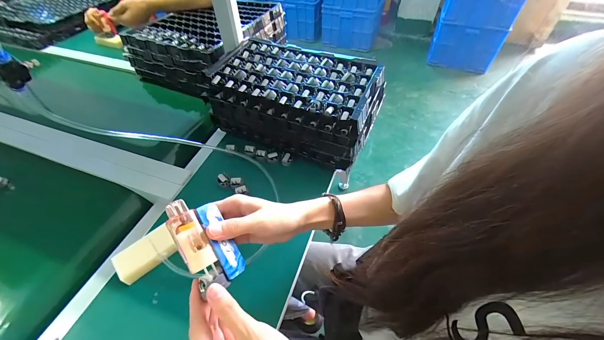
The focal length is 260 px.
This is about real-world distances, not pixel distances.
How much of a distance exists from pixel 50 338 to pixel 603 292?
25.13 inches

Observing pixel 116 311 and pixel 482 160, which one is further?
pixel 116 311

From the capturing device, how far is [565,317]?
158 mm

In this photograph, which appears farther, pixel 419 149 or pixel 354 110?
pixel 419 149

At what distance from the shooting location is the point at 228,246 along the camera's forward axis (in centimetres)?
26.0

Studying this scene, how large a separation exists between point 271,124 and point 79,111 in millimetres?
673

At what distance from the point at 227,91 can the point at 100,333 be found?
1.519 ft

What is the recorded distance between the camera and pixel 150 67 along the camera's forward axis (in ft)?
2.556

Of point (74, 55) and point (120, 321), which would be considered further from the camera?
point (74, 55)

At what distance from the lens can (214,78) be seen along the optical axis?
0.556m

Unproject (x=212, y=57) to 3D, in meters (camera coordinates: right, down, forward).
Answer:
(-0.226, -0.283, 0.647)

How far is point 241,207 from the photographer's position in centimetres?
28.7

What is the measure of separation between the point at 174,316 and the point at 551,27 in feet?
9.068

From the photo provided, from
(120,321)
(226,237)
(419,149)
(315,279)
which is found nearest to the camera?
(226,237)

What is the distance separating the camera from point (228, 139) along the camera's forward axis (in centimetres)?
65.7

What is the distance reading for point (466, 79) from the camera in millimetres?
1913

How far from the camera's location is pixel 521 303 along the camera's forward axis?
0.605 feet

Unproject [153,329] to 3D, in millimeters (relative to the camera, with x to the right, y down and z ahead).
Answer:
(-229, 245, 394)

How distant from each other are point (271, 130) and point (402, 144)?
1.267 metres

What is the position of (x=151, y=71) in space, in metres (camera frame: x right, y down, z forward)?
(-0.458, -0.301, 0.781)

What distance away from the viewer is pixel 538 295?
0.577 ft

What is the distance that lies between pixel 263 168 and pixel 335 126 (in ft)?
0.618

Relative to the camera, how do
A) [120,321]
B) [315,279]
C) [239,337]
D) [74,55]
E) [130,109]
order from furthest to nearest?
[74,55]
[130,109]
[315,279]
[120,321]
[239,337]
